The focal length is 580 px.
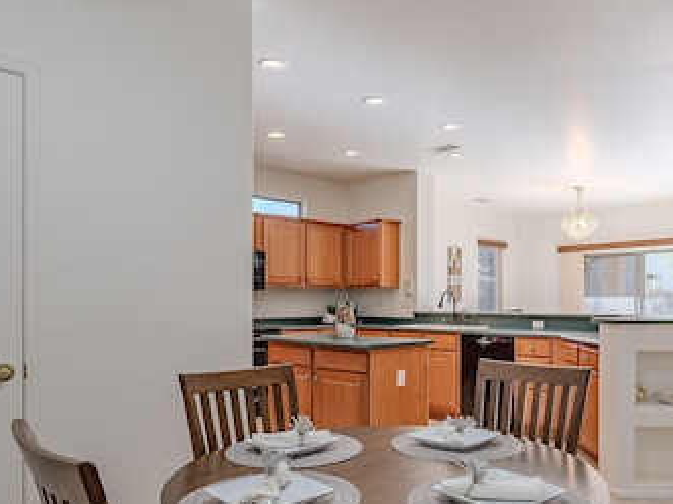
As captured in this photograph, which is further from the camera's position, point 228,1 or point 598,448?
point 598,448

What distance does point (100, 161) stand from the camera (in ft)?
8.00

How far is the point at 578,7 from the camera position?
2837 millimetres

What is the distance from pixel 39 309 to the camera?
2251mm

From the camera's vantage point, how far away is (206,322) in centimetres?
271

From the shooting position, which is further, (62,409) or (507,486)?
(62,409)

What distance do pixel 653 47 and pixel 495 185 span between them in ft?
13.2

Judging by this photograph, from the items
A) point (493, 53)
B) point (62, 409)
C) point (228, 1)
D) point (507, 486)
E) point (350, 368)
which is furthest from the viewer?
point (350, 368)

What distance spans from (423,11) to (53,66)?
170cm

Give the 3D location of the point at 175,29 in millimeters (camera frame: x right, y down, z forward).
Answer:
(-672, -948, 2685)

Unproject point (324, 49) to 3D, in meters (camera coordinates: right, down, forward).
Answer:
(-0.05, -1.17, 3.52)

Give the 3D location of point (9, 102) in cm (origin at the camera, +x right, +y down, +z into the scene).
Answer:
(-114, -52, 224)

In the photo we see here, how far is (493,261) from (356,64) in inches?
238

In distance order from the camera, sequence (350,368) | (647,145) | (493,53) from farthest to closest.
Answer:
(647,145) > (350,368) > (493,53)

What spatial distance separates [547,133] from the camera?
489 centimetres

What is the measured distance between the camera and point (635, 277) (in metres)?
8.15

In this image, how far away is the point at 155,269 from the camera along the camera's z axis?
2.56m

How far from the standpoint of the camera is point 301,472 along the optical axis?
151 centimetres

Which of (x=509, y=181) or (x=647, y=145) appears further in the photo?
(x=509, y=181)

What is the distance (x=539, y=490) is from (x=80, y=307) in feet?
6.10

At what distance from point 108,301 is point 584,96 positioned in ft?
11.0

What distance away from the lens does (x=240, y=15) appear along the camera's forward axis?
115 inches

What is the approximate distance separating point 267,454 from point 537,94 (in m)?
3.33
